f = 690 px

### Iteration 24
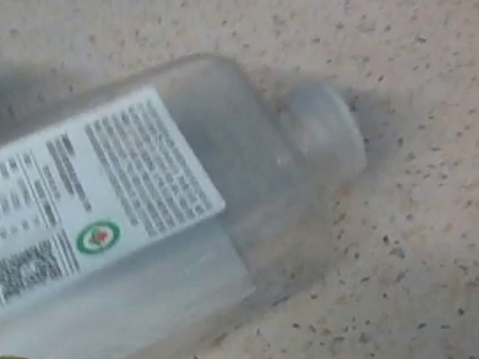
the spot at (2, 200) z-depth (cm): 23
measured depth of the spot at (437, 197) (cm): 26

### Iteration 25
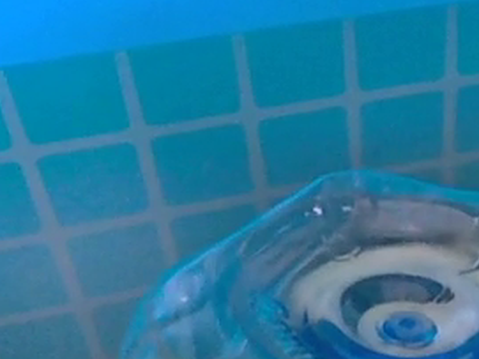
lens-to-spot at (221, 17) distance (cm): 22
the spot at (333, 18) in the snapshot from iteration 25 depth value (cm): 23

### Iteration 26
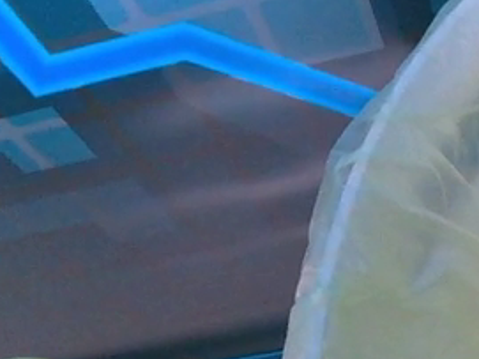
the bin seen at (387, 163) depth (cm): 14
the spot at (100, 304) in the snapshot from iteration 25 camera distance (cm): 29
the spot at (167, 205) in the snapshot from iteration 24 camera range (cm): 22
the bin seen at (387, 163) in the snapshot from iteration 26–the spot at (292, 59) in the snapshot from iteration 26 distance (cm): 12
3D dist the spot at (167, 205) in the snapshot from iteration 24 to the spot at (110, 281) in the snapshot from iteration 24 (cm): 3
